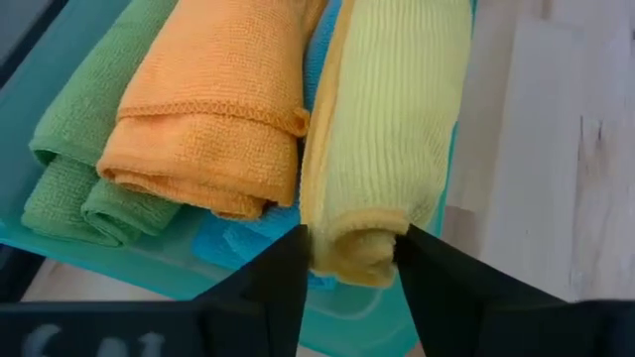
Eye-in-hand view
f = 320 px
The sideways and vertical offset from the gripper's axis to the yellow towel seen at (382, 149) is 9 mm to the right and 31 mm up.
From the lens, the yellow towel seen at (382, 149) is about 100 mm away.
